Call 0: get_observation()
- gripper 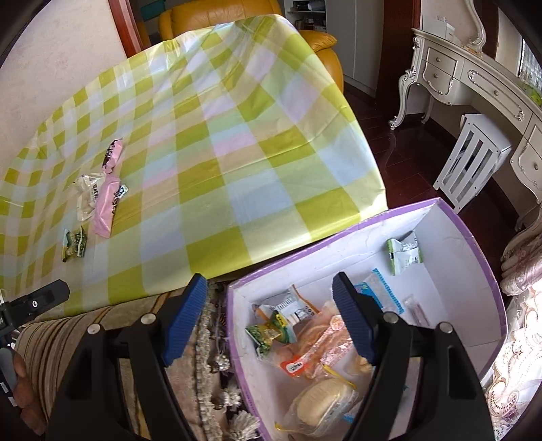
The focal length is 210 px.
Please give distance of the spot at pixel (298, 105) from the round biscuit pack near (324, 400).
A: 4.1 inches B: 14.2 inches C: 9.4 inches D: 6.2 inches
B
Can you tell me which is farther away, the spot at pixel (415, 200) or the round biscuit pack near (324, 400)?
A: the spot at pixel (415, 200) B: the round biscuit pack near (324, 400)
A
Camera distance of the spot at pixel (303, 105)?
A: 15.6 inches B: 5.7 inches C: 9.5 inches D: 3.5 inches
C
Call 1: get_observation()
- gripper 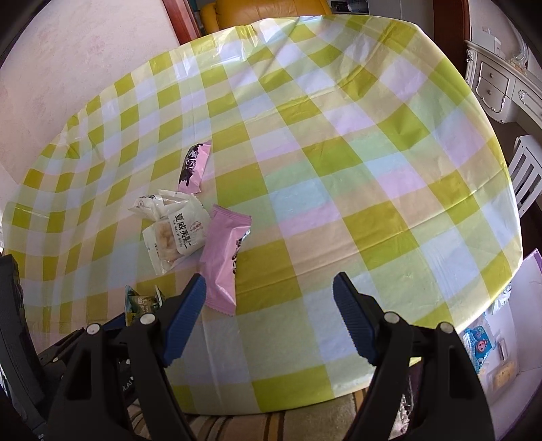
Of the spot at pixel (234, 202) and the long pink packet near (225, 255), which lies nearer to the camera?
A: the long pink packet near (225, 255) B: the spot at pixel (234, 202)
A
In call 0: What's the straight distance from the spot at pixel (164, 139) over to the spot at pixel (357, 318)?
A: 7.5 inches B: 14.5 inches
B
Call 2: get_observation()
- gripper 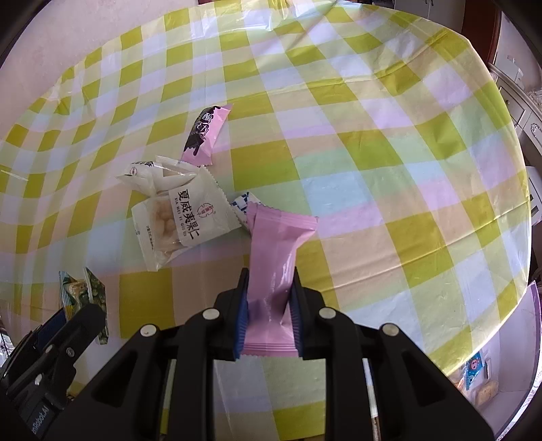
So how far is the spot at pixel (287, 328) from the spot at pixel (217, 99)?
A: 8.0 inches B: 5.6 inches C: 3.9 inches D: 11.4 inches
D
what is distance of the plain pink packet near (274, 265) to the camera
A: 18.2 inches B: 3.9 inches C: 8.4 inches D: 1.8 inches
B
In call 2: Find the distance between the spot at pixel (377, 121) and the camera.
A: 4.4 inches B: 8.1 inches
B
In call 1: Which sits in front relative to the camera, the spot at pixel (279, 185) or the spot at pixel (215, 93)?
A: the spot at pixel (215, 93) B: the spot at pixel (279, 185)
B
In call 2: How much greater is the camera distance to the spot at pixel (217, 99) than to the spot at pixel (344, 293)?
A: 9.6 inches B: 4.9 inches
B
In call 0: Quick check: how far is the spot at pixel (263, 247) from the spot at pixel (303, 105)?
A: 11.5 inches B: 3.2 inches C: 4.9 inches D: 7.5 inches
D
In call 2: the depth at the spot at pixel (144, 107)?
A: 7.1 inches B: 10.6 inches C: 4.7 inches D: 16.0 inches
B
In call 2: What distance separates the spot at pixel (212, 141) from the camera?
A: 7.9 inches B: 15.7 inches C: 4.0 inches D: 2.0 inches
A
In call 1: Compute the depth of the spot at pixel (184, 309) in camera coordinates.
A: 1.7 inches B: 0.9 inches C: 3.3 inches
C
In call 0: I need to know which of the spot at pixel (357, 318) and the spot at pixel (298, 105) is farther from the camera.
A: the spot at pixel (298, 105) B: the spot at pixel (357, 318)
A
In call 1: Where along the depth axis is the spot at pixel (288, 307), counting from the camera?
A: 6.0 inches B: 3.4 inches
A
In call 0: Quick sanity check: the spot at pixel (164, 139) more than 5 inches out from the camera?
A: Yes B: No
A
